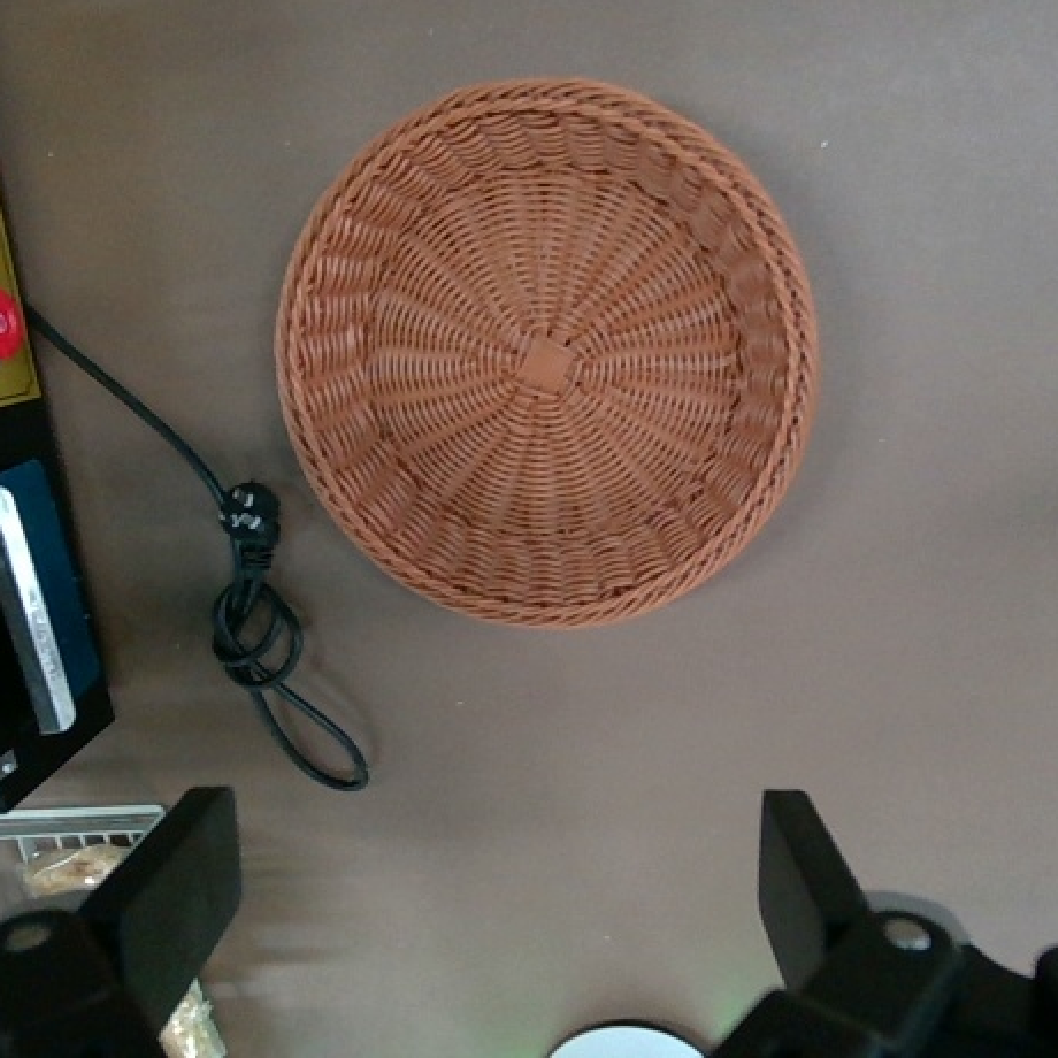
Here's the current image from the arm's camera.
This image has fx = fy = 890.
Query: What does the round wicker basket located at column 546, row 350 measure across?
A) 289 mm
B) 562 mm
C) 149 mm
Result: A)
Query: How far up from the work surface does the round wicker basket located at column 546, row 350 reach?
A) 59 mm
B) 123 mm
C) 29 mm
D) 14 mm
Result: A)
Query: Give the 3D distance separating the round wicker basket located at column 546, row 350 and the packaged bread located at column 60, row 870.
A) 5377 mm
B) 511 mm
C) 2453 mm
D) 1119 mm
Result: B)
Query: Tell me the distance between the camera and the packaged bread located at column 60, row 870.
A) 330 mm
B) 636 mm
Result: B)
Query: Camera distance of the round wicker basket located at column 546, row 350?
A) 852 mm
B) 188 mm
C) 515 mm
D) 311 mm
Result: C)
